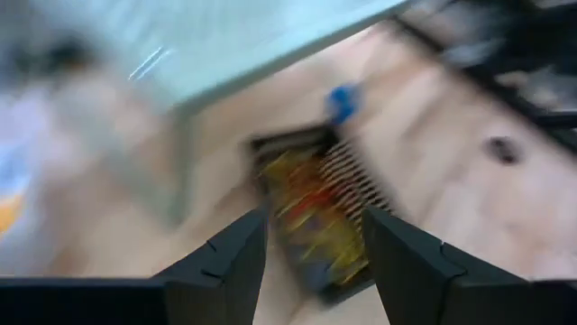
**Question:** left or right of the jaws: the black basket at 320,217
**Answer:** right

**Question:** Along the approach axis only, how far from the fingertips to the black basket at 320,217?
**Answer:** 15.7 cm

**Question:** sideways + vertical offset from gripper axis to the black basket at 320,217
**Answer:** right: 1.8 cm; down: 9.1 cm

